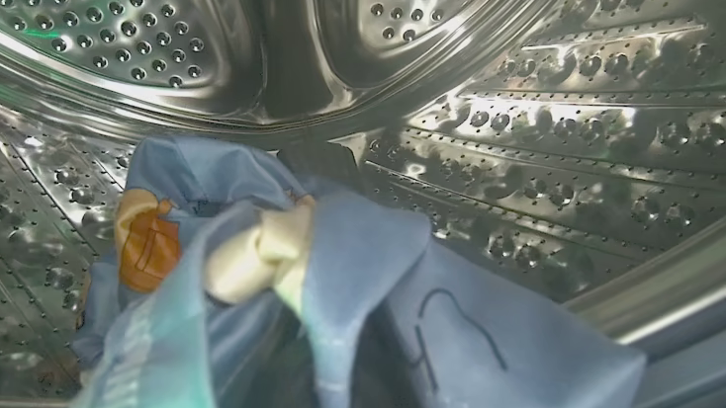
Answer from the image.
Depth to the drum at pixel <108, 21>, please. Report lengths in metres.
Estimated at 0.324 m.

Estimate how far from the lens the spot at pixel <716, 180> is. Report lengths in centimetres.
The depth is 24.3 cm.

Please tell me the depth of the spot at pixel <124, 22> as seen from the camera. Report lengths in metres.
The camera is 0.326 m from the spot at pixel <124, 22>.

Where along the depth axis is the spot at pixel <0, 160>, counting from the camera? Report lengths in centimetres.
Approximately 28.4 cm.

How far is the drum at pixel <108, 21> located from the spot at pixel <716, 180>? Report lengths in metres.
About 0.377 m.

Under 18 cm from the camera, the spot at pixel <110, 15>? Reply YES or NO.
NO

